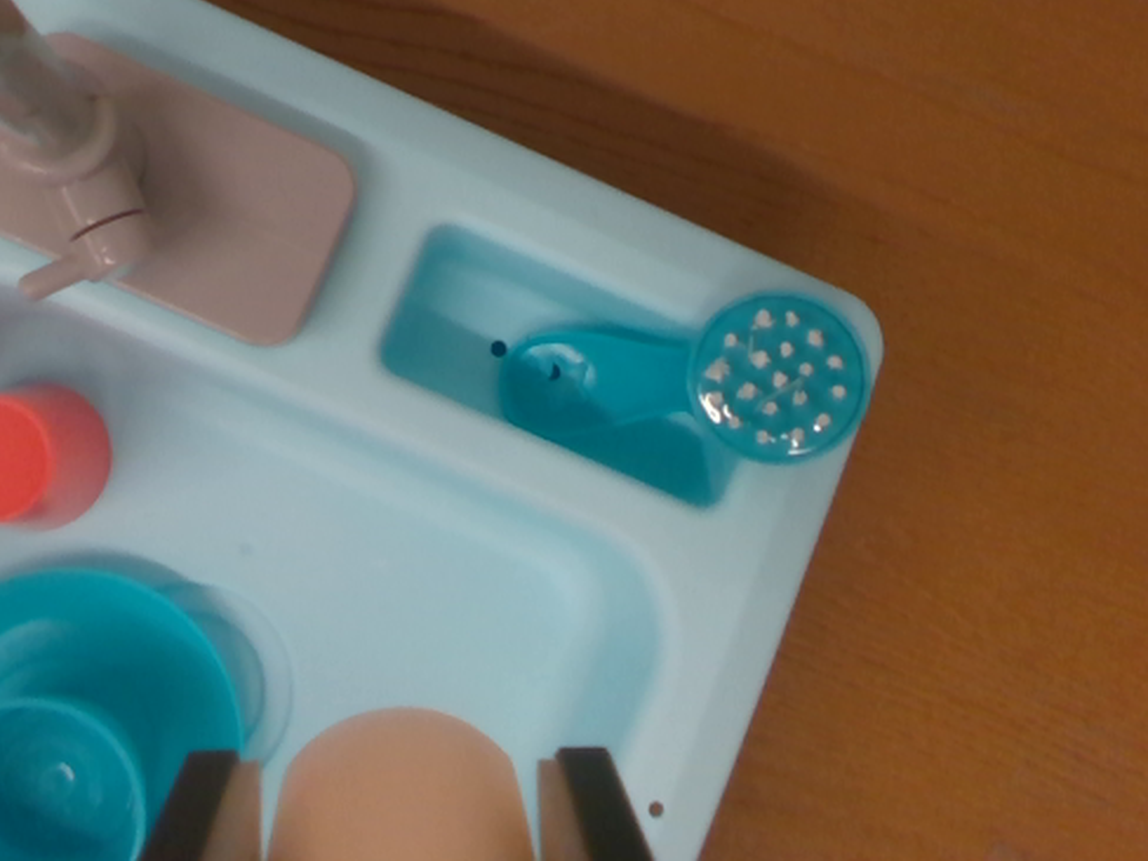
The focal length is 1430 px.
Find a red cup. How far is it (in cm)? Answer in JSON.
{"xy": [15, 455], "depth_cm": 34.8}
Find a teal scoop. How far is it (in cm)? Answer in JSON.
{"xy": [678, 379], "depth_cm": 35.7}
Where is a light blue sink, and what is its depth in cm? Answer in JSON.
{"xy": [419, 530], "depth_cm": 40.7}
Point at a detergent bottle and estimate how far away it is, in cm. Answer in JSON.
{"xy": [401, 791], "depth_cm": 15.0}
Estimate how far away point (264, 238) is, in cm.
33.2
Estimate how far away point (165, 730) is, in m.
0.381
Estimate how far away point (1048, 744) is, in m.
0.449
